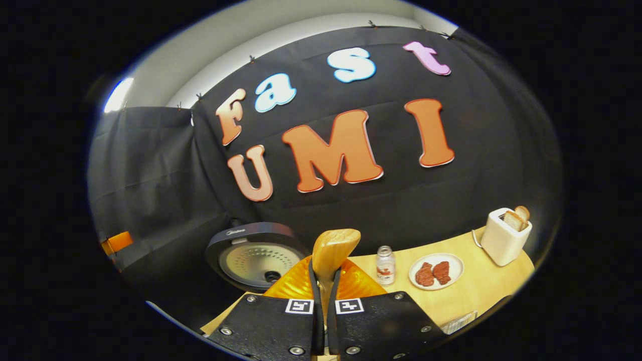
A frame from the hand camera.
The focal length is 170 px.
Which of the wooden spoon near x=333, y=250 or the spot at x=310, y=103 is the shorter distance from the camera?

The wooden spoon near x=333, y=250.

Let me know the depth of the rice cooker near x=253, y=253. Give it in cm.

27.4 centimetres.

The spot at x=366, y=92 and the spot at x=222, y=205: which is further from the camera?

The spot at x=222, y=205.

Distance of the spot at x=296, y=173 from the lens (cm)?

70.0 centimetres.

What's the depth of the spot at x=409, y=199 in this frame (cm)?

58.2 centimetres.

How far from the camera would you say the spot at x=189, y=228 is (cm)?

64.1 centimetres.

